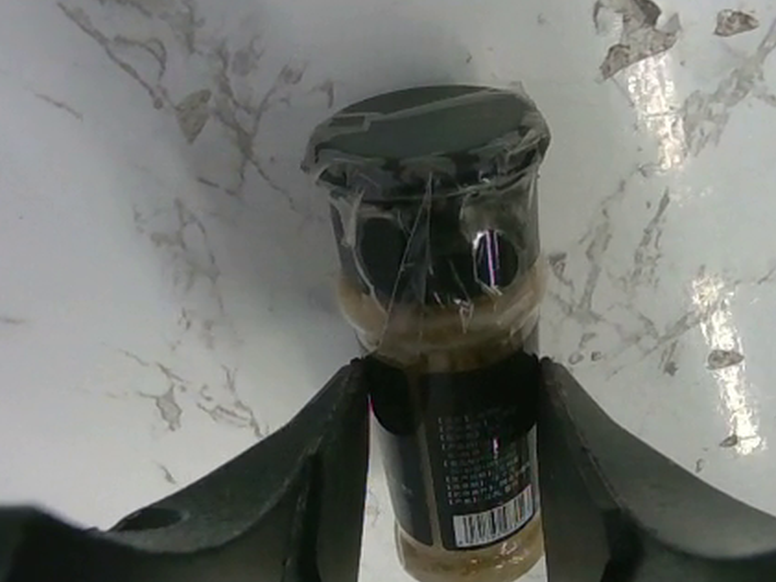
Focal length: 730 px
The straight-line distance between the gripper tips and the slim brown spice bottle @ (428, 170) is 5 cm.
